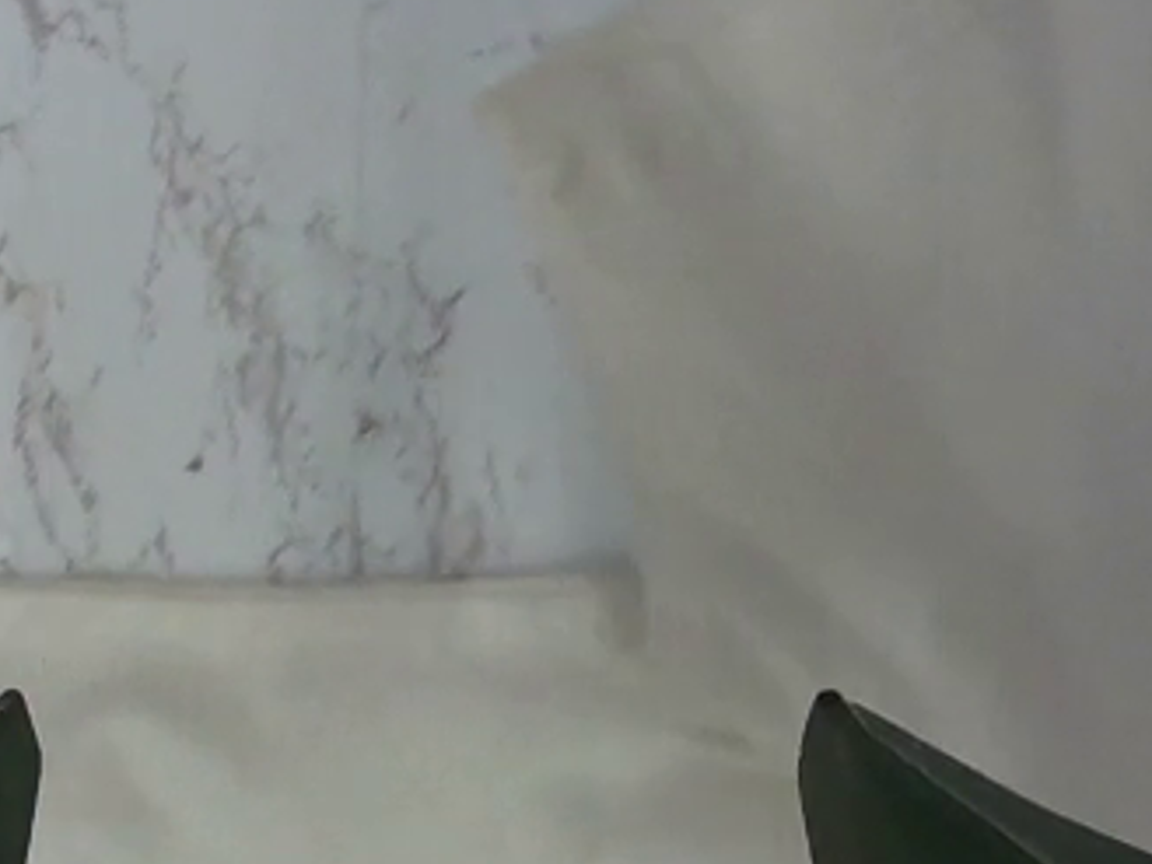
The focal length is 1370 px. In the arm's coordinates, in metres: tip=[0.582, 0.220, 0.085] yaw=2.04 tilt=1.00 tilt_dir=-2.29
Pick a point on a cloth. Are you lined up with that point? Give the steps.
Cloth: pixel (1048, 239)
Where the gripper would land if lowered straight down: (632, 698)
Gap right in the image ≈ 0.059 m
Gap up in the image ≈ 0.062 m
Image right, in the arm's axes = (cos(yaw), sin(yaw)) = (cos(2.04), sin(2.04)) = (-0.452, 0.892)
Image up, in the arm's axes = (-sin(yaw), cos(yaw)) = (-0.892, -0.452)
Move = gap right × image right + gap up × image up = 0.059 × (-0.452, 0.892) + 0.062 × (-0.892, -0.452) = (-0.082, 0.025) m
New position = tip + move = (0.582, 0.220) + (-0.082, 0.025) = (0.500, 0.245) m
Distance to move = √((-0.082)² + 0.025²) = 0.086 m
Lined up (within 0.02 m)? 0.086 ≥ 0.02, so no
